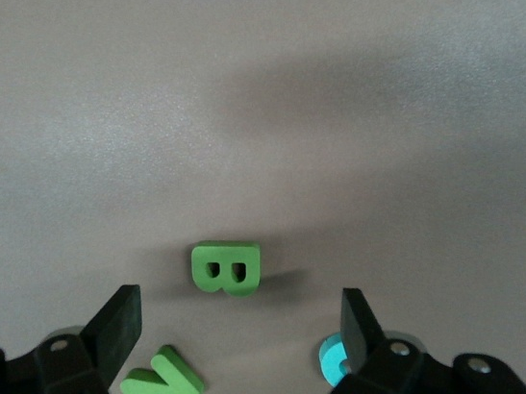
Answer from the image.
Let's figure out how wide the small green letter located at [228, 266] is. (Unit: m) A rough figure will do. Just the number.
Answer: 0.03
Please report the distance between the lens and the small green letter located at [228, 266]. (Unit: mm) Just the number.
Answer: 170
